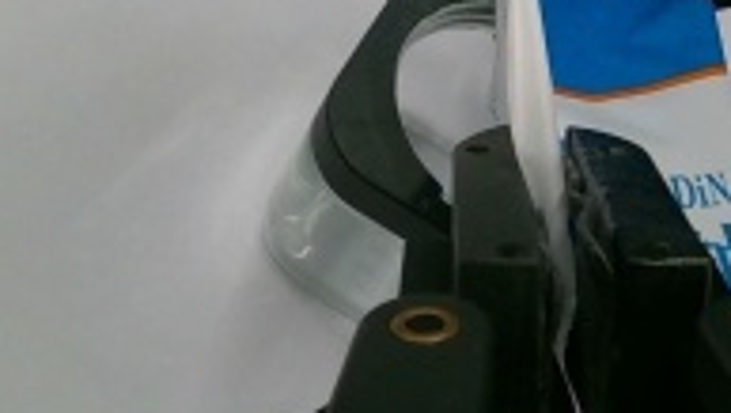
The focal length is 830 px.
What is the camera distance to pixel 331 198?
0.205m

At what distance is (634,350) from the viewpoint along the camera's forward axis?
80mm

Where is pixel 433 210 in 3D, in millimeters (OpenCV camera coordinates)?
(15, 1, 170)

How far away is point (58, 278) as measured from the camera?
0.740ft

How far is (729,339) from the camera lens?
0.069m

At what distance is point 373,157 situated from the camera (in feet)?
0.559

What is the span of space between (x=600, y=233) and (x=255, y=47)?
0.196 meters

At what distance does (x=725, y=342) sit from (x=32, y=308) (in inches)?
7.55

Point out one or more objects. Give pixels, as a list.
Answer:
- pouch (634,51)

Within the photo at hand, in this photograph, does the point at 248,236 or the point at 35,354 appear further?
the point at 248,236

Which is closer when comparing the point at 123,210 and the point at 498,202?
the point at 498,202

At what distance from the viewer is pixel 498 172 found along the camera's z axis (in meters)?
0.099

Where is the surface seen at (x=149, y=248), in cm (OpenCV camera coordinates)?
(-5.8, 1.1, 23.5)

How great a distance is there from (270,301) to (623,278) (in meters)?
0.170

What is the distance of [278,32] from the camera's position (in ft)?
0.887

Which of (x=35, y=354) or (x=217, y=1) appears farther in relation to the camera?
(x=217, y=1)

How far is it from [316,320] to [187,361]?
1.45 inches

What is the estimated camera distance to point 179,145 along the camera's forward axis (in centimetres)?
24.7
